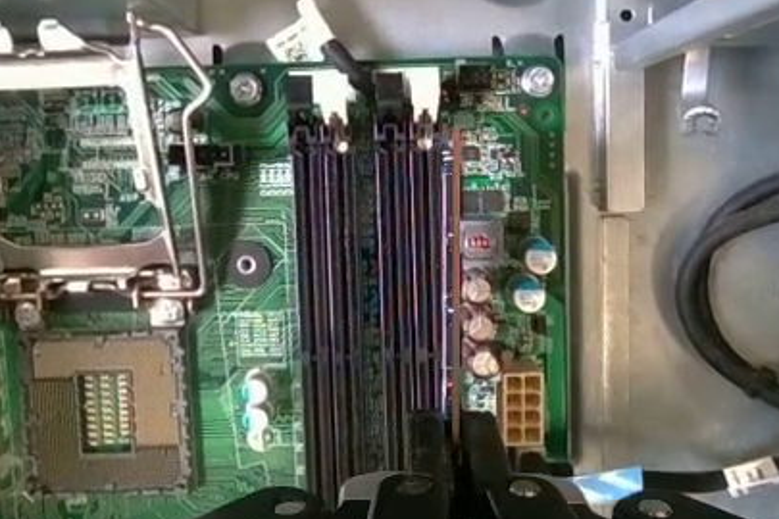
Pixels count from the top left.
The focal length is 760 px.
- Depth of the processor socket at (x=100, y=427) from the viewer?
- Roughly 19.3 centimetres from the viewpoint.
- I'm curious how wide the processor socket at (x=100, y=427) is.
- It measures about 3.9 centimetres.
